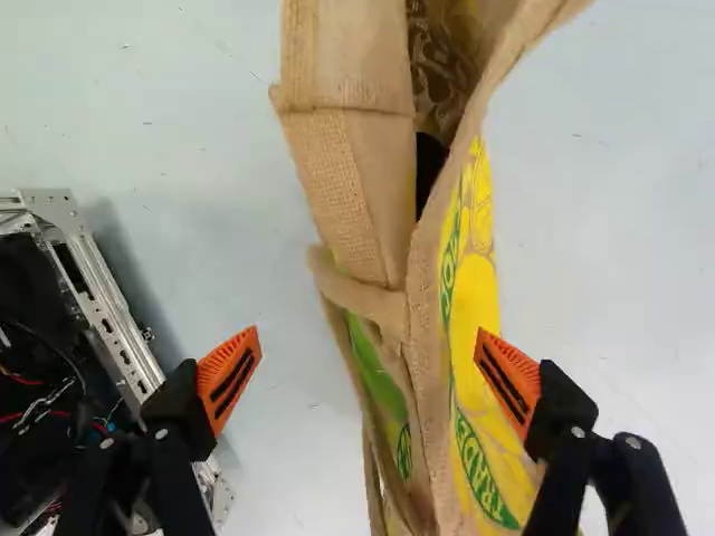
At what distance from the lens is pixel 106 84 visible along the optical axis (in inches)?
13.97

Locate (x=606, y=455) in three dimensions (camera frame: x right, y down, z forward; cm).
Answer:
(9.3, 6.8, 10.0)

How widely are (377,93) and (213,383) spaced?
0.143 meters

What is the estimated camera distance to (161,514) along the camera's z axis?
78 millimetres

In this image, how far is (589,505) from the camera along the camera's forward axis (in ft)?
1.645

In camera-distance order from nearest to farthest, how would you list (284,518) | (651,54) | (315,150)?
(315,150)
(651,54)
(284,518)

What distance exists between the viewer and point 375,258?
0.105 metres

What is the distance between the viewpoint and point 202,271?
41.8 cm

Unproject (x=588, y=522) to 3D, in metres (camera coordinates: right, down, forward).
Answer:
(0.441, 0.486, 0.508)

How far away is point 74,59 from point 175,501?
57.9 cm

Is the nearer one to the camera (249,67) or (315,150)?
(315,150)

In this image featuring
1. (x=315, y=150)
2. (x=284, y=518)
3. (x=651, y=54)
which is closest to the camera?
(x=315, y=150)

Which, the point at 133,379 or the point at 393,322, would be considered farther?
the point at 133,379

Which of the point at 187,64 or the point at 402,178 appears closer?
the point at 402,178

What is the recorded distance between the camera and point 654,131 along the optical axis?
1.064 feet

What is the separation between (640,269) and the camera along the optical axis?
0.371m

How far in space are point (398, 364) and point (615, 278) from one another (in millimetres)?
430

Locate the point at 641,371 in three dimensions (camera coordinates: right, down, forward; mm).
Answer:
(437, 147, 412)

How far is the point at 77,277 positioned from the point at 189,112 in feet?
0.883

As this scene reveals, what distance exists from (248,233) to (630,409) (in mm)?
681

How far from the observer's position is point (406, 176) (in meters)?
0.106

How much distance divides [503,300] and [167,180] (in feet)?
1.721

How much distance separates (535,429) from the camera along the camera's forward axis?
115 mm
